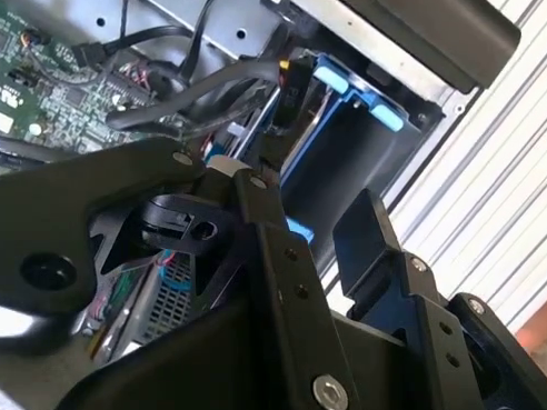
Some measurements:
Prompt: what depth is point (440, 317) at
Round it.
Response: 10 cm

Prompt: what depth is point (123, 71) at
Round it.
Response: 32 cm

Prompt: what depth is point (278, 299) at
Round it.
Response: 8 cm

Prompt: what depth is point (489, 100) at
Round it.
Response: 36 cm

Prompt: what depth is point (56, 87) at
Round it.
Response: 32 cm

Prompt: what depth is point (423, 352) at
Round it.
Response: 8 cm

